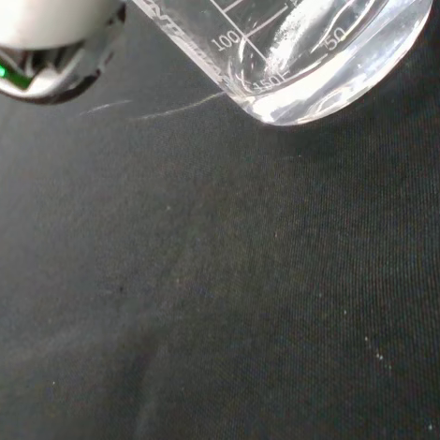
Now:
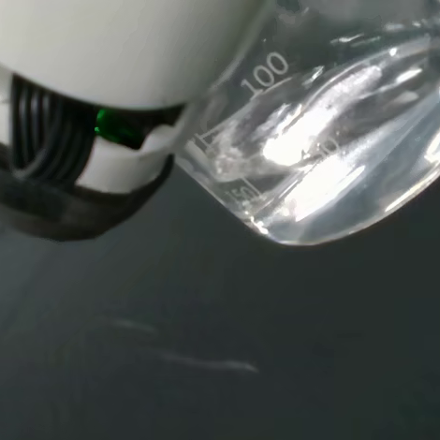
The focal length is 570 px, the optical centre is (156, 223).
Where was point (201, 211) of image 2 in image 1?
out of view
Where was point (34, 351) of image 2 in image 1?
[18, 166]
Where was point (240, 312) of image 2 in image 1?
hidden
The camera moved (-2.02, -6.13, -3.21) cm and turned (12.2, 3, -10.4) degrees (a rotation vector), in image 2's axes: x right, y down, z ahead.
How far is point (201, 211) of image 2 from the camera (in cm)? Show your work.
Same point in image 1: out of view, so can't triangulate
Estimated depth ≈ 38.3 cm
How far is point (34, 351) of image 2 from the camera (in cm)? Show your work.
Same point in image 1: (18, 166)
Lens distortion: small
With the camera's turn undone = (18, 166) rotated by (-12.2, -3, 10.4) degrees = (-12, 260)
Parallax in y = 260 − 351 = -91 px
Pixels from centre = 260 − 223 = 37 px
Depth = (focal length × move down − pixels from centre × move ahead) / parallax = (570 × (-6.13) − 37 × (-3.21)) / (-91) = (-3494.1 − (-118.77)) / (-91) = -3375.33 / (-91) = 37.1 cm
